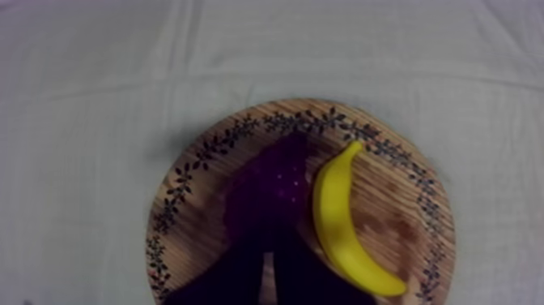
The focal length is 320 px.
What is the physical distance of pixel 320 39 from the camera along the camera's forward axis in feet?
0.991

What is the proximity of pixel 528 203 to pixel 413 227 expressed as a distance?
0.153 meters

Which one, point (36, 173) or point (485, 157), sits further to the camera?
point (36, 173)

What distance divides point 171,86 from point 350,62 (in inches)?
7.48

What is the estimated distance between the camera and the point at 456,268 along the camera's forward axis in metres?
0.266

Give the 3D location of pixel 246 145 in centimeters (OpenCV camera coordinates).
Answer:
(-3.2, -0.8, 29.7)

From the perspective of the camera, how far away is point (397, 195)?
273mm

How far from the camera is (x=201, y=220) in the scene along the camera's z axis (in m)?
0.293

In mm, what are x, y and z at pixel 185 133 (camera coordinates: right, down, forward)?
(-98, -21, 314)

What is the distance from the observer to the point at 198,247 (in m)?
0.289

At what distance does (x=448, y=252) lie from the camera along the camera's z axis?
257 mm

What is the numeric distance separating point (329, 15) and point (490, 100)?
19.8cm

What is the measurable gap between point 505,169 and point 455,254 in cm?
10.7

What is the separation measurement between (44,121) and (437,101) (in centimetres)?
47.5

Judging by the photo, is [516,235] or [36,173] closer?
[516,235]

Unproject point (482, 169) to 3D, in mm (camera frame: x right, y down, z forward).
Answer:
(208, 16, 275)

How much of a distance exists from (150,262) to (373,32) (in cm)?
32.7

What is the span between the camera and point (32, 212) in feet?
1.037

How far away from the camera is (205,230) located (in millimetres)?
292

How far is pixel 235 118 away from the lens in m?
0.302
